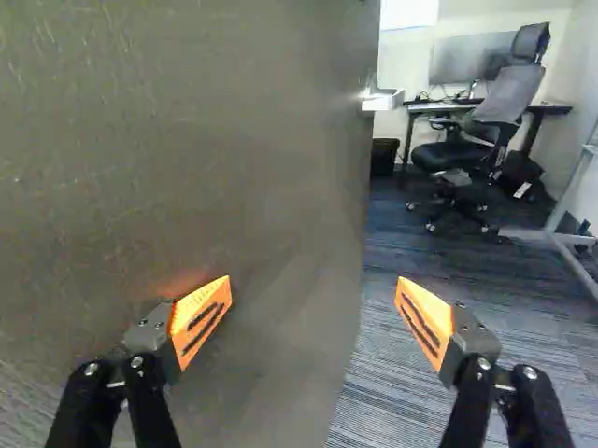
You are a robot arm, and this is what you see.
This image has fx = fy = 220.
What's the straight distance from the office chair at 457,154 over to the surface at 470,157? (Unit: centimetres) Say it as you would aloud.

Nine centimetres.

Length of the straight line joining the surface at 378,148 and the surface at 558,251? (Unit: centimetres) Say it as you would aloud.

One hundred eighty centimetres.

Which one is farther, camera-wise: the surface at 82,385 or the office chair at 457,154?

The office chair at 457,154.

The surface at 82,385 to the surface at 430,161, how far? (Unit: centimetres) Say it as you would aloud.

One hundred eighty-one centimetres.

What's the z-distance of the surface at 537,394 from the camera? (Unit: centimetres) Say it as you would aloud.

Nine centimetres.

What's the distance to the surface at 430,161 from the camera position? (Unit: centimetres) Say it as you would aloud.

One hundred fifty-three centimetres.

